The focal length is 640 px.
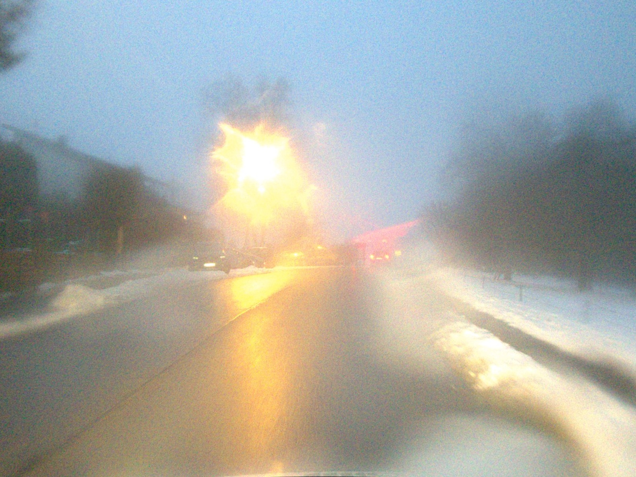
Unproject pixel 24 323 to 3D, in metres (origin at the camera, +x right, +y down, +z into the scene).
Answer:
(-5.06, 1.39, 11.08)

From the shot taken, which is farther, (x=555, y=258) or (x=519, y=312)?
(x=555, y=258)

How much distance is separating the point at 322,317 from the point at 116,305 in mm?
4916

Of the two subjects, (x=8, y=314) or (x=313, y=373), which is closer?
(x=313, y=373)

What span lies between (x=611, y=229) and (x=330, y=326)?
57.2 ft

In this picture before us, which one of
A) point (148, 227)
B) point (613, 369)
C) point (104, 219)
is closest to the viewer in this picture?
point (613, 369)

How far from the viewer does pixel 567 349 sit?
28.3 feet

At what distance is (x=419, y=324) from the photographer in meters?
11.9

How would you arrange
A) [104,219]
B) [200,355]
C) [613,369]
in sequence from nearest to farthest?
[613,369] < [200,355] < [104,219]

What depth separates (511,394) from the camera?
606 centimetres

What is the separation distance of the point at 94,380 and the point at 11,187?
19799 millimetres

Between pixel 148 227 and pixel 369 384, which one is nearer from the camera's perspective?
pixel 369 384

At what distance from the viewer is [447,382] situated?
6.94 metres

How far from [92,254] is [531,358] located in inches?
761

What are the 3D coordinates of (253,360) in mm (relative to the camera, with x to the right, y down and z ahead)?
(-824, 1479, 8160)

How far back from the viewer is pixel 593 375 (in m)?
6.80

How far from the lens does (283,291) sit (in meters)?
19.7

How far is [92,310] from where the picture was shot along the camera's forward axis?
43.6 feet

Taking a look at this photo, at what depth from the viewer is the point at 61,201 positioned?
31.8 meters

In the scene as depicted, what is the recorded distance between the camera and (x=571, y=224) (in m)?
30.7

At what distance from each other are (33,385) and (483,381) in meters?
4.79

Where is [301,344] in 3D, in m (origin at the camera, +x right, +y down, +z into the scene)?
(-0.24, 1.48, 9.38)

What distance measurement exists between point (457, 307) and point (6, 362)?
9.16 m
